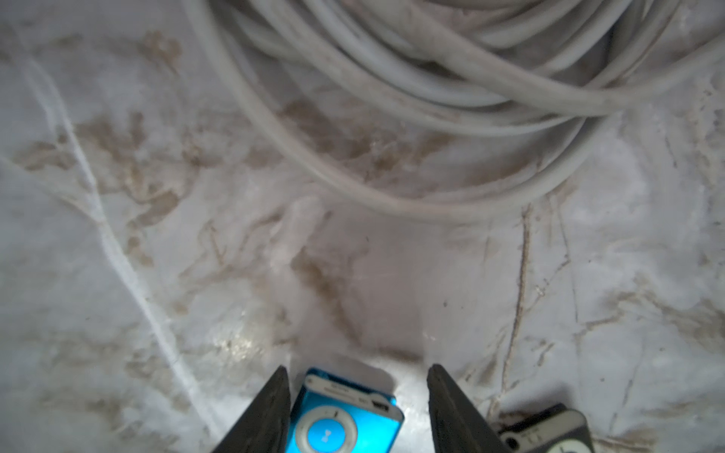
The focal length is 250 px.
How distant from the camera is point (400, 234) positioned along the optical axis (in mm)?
99

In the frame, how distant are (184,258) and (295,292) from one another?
0.043 m

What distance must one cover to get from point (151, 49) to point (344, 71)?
0.224ft

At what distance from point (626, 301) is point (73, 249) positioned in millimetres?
222

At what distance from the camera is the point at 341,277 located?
0.328 feet

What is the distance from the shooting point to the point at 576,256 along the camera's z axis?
10.6 cm

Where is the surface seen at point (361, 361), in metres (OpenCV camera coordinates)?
(0.001, 0.048, 0.105)

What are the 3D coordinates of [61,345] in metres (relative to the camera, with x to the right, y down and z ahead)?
(-0.113, 0.039, 0.097)

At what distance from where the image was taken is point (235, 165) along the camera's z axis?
9.2 cm

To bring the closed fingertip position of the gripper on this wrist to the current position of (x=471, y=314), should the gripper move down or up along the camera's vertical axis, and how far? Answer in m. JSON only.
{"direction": "up", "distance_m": 0.020}

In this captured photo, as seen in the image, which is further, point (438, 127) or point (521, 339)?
point (521, 339)

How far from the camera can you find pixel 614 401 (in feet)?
0.375

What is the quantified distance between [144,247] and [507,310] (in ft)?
0.475

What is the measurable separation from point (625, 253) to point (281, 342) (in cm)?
14.8

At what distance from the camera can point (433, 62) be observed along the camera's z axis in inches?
3.21

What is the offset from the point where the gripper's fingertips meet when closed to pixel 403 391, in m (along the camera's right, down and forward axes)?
(0.019, 0.011, 0.012)

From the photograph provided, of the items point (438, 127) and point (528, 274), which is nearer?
point (438, 127)

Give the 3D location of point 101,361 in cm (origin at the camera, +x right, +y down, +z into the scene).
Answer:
(-10.0, 4.5, 9.8)

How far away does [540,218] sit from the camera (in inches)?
4.06

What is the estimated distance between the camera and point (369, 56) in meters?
0.072

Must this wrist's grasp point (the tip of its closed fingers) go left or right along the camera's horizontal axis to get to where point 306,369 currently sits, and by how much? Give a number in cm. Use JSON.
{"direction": "left", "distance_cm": 2.1}

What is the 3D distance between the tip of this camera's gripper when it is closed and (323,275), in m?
0.038

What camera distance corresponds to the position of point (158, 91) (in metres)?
0.087

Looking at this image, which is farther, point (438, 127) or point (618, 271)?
point (618, 271)

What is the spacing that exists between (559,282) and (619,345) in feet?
0.134
